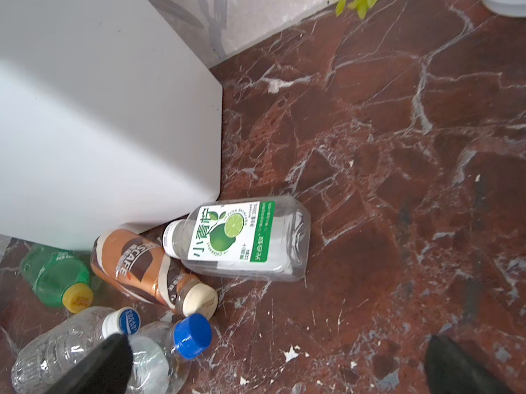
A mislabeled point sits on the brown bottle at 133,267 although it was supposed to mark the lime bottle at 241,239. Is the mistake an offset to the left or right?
Left
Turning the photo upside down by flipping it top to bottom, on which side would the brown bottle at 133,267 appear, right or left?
Left
